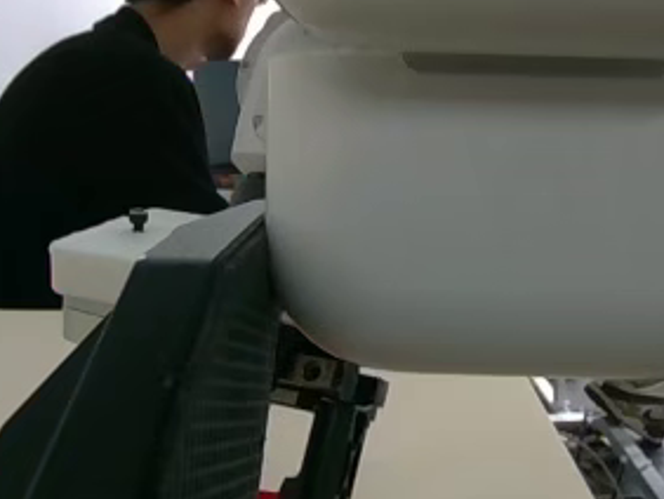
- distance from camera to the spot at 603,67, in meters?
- It's about 0.083m away.
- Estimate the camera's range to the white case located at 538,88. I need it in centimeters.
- It's roughly 8.4cm from the lens.
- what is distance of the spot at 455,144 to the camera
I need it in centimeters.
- Depth: 8.5cm.
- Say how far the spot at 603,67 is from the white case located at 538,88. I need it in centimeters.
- They're about 0.6cm apart.
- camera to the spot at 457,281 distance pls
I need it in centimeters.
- I'd estimate 8.8cm.
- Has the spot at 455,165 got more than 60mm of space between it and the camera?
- yep
